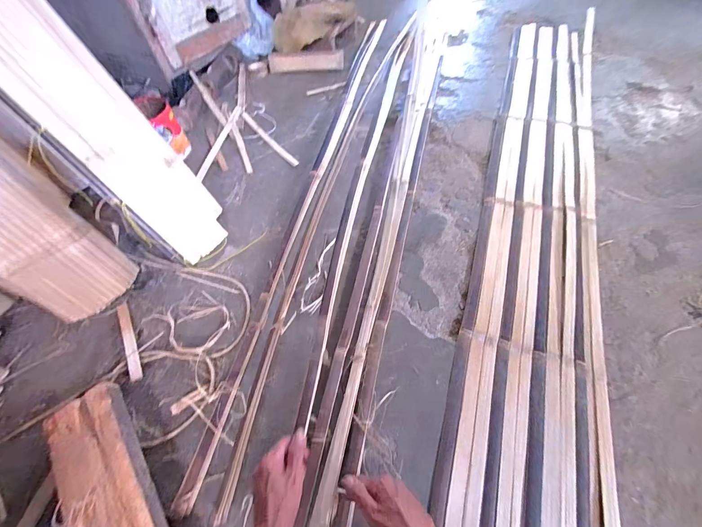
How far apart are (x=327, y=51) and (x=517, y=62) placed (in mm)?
785

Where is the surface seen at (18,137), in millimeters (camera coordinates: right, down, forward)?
(-636, -241, 585)

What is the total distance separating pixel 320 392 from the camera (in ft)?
1.955

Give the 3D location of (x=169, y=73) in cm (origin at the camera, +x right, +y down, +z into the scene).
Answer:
(-66.8, -70.1, 112.7)

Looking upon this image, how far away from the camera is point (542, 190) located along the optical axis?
0.861m

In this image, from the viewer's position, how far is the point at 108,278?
2.393 ft

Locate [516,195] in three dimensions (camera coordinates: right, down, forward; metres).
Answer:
(0.466, -0.192, 0.863)

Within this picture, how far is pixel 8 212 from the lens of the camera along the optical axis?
58.3 centimetres

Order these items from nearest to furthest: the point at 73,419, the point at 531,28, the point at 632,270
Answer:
the point at 73,419 < the point at 632,270 < the point at 531,28

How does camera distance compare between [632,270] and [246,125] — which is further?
[246,125]

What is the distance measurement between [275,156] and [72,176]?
53.1 cm

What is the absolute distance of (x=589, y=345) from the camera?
63.2cm

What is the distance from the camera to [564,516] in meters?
0.488

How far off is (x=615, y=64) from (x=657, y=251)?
0.888m

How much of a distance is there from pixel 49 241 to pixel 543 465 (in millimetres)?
1035

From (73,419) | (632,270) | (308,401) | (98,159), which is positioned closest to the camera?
(308,401)

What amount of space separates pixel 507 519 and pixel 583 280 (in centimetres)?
52.1

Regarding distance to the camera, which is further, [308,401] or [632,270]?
[632,270]

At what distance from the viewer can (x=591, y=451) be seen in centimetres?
53.6

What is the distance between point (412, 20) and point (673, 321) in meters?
1.447

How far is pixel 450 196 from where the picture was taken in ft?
2.907

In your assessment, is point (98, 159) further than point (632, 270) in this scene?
No

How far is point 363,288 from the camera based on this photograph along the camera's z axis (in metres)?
0.732
